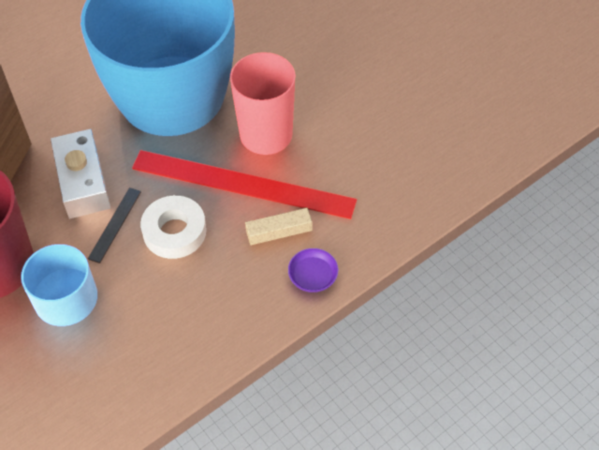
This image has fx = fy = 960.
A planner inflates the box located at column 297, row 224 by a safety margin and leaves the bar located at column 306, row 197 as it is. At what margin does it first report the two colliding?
roughly 0.9 cm
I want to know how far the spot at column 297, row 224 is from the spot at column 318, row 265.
roughly 5.0 cm
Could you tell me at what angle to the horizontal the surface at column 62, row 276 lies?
roughly 0 degrees
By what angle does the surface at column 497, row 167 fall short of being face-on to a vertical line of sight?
roughly 0 degrees
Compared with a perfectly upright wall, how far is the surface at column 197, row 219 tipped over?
roughly 90 degrees
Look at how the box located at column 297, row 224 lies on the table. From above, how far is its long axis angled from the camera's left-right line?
roughly 15 degrees
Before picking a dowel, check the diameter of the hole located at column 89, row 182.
roughly 1.0 cm
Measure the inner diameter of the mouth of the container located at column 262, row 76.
roughly 6.6 cm
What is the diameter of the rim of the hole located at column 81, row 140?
roughly 1.2 cm
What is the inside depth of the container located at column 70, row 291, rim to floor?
roughly 4.4 cm
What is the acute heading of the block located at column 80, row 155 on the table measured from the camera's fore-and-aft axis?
roughly 16 degrees
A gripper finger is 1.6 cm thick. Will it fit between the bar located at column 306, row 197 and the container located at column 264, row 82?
yes
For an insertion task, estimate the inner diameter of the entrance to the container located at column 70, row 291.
roughly 6.2 cm
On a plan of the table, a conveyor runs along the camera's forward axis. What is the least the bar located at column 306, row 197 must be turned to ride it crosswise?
roughly 16 degrees
